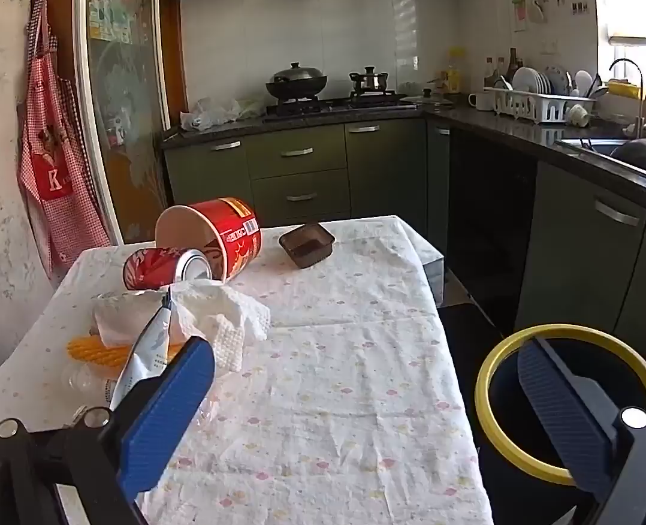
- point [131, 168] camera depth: 51.5 in.
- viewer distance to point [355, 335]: 15.7 in.
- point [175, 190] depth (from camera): 66.3 in.
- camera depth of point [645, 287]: 20.6 in.
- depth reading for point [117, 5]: 40.8 in.
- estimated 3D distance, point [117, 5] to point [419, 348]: 62.7 in.
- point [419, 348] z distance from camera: 14.5 in.
